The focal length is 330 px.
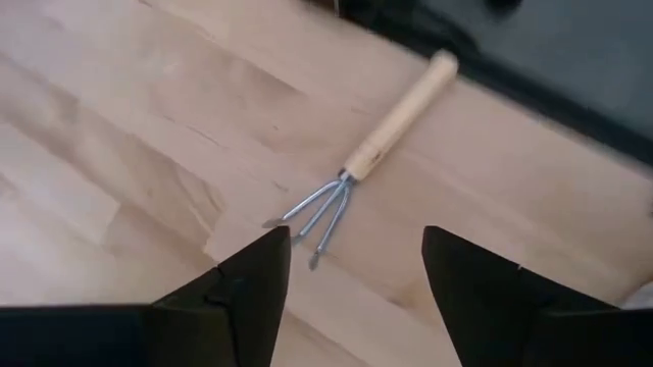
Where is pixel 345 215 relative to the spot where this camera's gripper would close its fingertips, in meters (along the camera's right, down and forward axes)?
(0.001, 0.001, 0.119)

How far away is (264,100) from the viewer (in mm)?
239

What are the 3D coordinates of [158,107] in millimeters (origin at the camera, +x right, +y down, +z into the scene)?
(-133, -62, 255)

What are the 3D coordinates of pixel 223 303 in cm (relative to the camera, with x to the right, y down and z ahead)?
(-2.0, 2.2, 6.1)

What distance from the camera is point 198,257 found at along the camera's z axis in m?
0.249

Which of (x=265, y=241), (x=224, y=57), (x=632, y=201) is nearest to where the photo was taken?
(x=265, y=241)

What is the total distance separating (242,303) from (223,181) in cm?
19.2

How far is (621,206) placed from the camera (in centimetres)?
19.7

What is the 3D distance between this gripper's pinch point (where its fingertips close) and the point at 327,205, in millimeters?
122

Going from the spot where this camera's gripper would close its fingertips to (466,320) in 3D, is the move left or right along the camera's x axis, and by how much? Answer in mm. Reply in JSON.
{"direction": "right", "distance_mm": 23}

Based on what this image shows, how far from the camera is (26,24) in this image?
27.9 centimetres

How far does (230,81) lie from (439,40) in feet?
0.491

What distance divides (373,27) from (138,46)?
0.606ft

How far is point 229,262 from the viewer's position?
79mm

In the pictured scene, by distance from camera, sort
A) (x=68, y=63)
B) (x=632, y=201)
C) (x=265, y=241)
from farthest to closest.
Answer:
(x=68, y=63) > (x=632, y=201) > (x=265, y=241)

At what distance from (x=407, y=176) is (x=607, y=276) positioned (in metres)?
0.133

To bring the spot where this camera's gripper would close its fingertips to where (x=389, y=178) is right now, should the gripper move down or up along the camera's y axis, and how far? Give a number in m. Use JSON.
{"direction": "up", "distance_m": 0.024}

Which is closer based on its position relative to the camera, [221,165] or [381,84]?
[381,84]

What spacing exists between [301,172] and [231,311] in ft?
0.580

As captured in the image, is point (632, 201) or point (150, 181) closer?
point (632, 201)

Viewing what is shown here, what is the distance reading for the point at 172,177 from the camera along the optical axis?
253 mm

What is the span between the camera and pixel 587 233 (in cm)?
20.0

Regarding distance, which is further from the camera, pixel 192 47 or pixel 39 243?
pixel 39 243

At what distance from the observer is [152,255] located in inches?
10.08

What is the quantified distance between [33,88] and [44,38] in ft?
0.141

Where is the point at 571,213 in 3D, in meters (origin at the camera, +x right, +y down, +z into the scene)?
(0.150, 0.017, 0.202)

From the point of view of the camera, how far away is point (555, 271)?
0.203 metres
